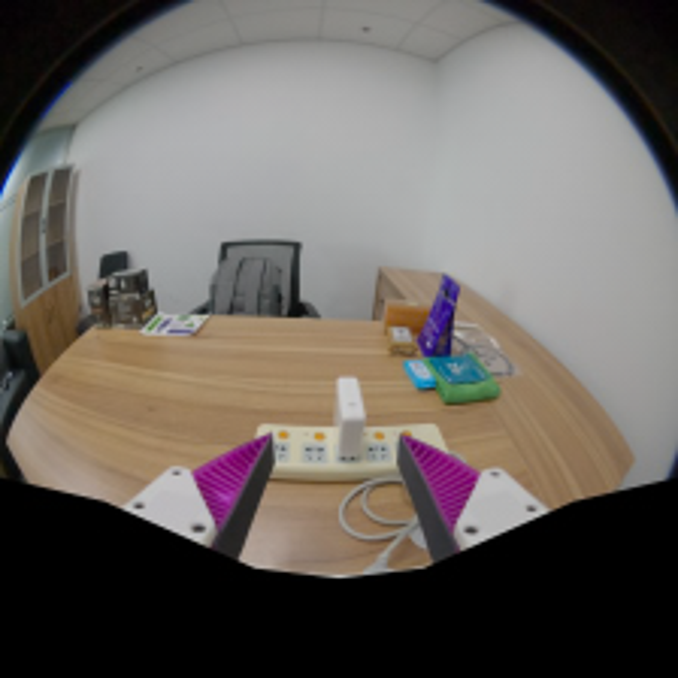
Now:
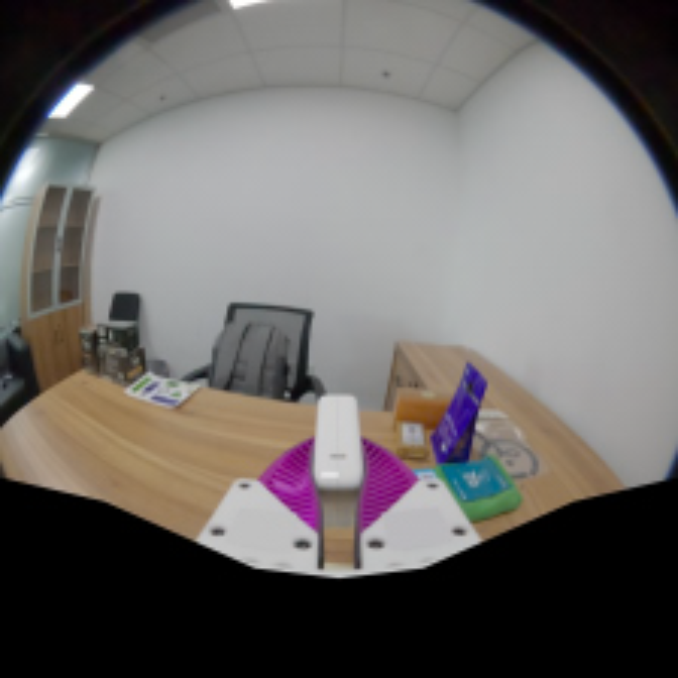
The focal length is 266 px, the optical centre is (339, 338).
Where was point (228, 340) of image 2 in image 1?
[225, 275]
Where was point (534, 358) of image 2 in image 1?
[508, 283]
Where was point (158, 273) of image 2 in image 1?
[145, 228]
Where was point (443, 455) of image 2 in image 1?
[428, 350]
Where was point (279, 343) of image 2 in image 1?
[273, 273]
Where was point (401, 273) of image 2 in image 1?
[381, 206]
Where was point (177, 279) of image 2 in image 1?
[163, 230]
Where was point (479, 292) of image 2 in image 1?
[456, 222]
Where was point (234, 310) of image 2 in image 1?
[226, 249]
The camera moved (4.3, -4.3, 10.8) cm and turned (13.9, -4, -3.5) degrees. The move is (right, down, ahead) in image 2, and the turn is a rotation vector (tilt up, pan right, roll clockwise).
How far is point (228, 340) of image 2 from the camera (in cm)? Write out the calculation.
Match in image 1: (225, 275)
Lens distortion: too large to triangulate
Depth ~ 104.7 cm
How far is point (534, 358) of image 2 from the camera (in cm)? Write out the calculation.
Match in image 1: (508, 283)
Lens distortion: too large to triangulate
Depth ~ 85.0 cm
